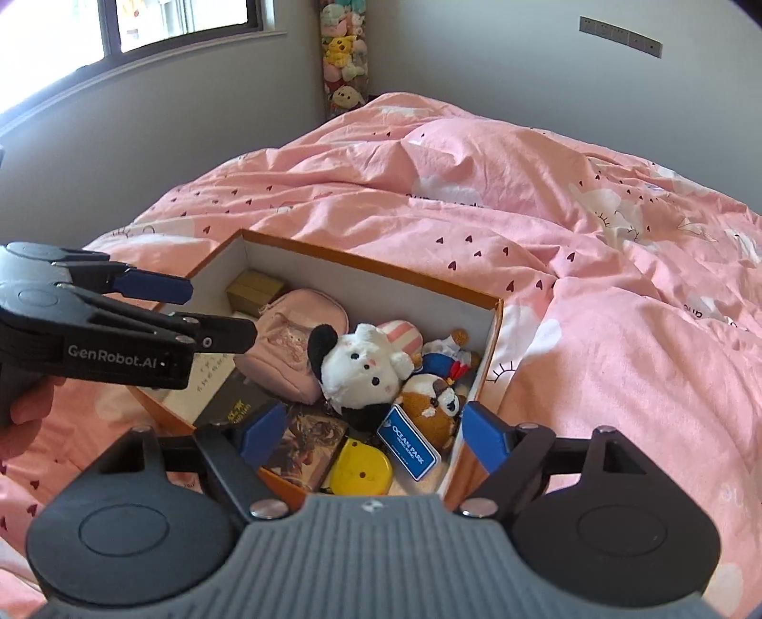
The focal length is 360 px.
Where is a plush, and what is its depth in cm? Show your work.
Pixel: (361, 373)
Opposite edges: (326, 399), (385, 335)
Size in the image = sqrt((385 - 326)**2 + (399 - 335)**2) = 87 px
Physical size ~ 7.7 cm
Distance = focal length * physical size / size in the image = 360 * 7.7 / 87 = 31.9 cm
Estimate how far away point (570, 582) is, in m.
0.036
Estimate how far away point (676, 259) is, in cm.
48.6
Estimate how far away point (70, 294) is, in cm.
9.9
